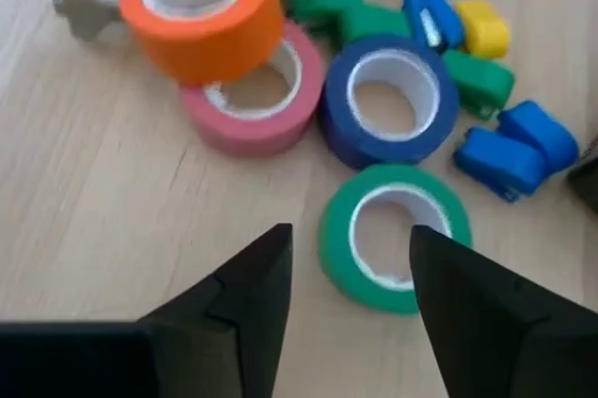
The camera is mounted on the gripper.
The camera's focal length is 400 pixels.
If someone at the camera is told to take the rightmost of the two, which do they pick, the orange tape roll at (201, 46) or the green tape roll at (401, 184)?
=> the green tape roll
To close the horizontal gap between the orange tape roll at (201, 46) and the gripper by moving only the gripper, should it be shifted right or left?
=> left
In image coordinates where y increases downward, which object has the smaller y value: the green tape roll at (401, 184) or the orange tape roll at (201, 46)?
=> the orange tape roll
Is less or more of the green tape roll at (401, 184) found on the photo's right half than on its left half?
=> more
